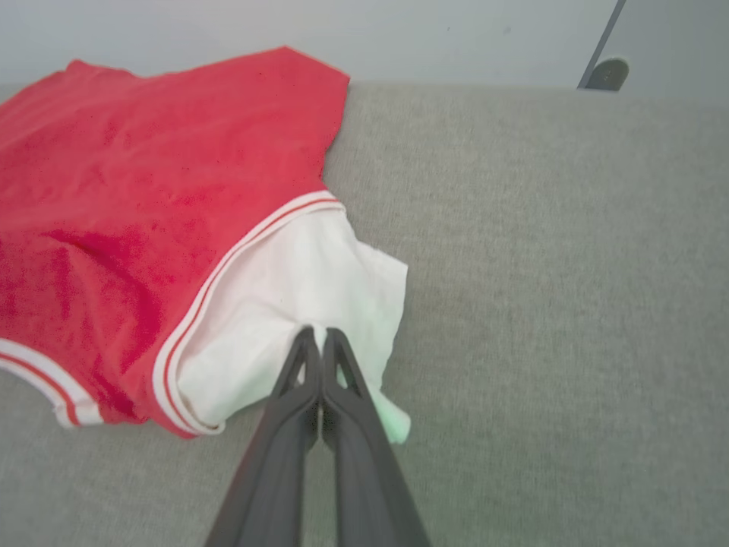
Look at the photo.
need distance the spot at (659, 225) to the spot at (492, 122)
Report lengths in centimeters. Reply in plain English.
The direct distance between the spot at (659, 225) and the spot at (492, 122) works out to 13 cm.
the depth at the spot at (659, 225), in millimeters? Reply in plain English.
The spot at (659, 225) appears at a camera distance of 246 mm.
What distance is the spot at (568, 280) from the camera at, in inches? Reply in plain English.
From where the picture was taken, the spot at (568, 280) is about 9 in away.
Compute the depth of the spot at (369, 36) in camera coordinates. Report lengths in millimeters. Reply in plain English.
The depth of the spot at (369, 36) is 455 mm.
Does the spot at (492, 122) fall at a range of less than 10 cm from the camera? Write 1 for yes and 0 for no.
0
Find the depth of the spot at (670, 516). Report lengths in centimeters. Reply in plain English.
Along the camera's viewing axis, the spot at (670, 516) is 17 cm out.
